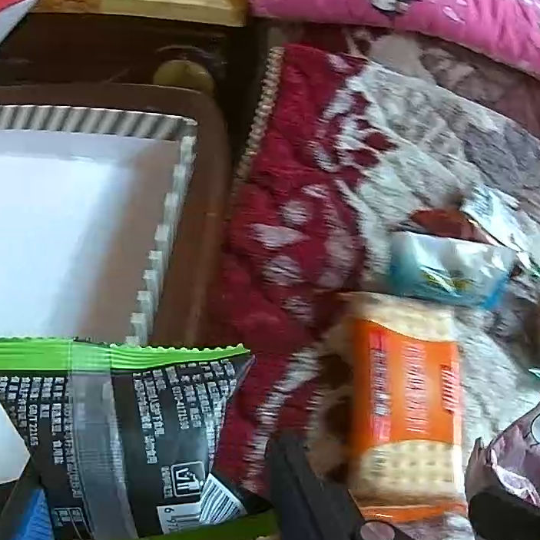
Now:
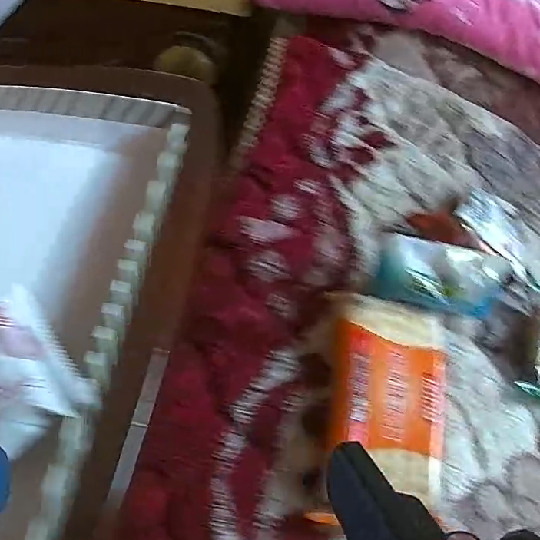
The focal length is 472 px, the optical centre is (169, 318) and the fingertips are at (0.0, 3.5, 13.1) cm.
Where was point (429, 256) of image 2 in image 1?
[438, 251]
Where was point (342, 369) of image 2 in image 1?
[362, 366]
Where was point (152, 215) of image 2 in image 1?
[168, 226]
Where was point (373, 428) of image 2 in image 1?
[396, 421]
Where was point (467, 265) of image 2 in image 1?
[475, 258]
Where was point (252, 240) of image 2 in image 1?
[264, 246]
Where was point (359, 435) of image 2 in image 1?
[384, 429]
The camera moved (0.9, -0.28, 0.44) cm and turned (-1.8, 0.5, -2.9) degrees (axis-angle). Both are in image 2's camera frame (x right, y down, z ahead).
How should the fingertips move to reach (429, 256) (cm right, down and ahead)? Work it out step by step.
Match in image 1: (438, 251)
Lens distortion: too large to triangulate
Depth by eye ~ 21.6 cm
Right of the camera ~ 13.4 cm
Down from the camera ~ -3.2 cm
Offset = (right, down, depth) - fingertips = (13.4, -3.2, 21.6) - (0.0, 3.5, 13.1) = (13.4, -6.7, 8.5) cm
Between the fingers? no
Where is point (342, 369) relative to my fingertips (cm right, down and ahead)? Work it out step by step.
Match in image 1: (362, 366)
Lens distortion: too large to triangulate
Depth by eye ~ 21.1 cm
Right of the camera ~ 8.1 cm
Down from the camera ~ 2.4 cm
Offset = (right, down, depth) - fingertips = (8.1, 2.4, 21.1) - (0.0, 3.5, 13.1) = (8.1, -1.1, 8.0) cm
Between the fingers? no
